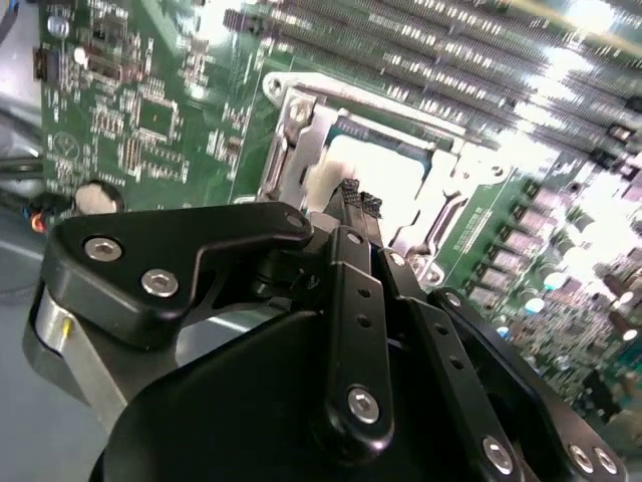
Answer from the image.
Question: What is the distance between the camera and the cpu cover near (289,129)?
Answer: 15.8 cm

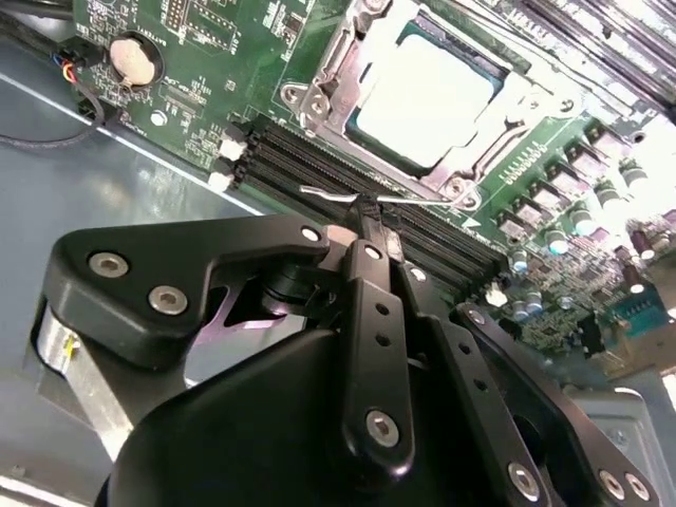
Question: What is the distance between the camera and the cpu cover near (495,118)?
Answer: 16.1 cm

